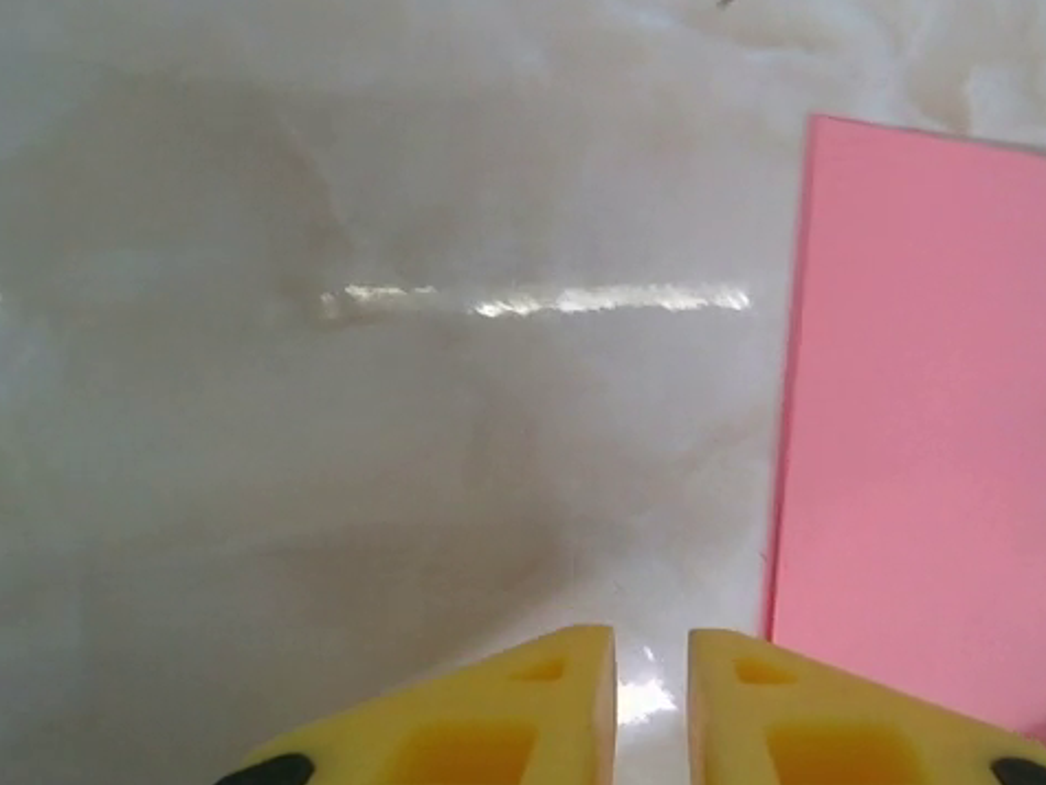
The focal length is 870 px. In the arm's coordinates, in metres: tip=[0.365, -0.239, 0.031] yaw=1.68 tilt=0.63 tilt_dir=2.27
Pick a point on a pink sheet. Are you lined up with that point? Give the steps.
Pink sheet: pixel (1005, 311)
Going straight down, the gripper lands at: (592, 619)
Offset right in the image ~ 0.070 m
Offset up in the image ~ 0.036 m
Image right, in the arm's axes = (cos(yaw), sin(yaw)) = (cos(1.68), sin(1.68)) = (-0.109, 0.994)
Image up, in the arm's axes = (-sin(yaw), cos(yaw)) = (-0.994, -0.109)
Move = offset right * image right + offset up * image up = 0.070 * (-0.109, 0.994) + 0.036 * (-0.994, -0.109) = (-0.043, 0.066) m
Target = tip + move = (0.365, -0.239) + (-0.043, 0.066) = (0.322, -0.173) m
Length of the move = sqrt((-0.043)**2 + 0.066**2) = 0.079 m
Lined up (within 0.02 m)? 0.079 >= 0.02, so no
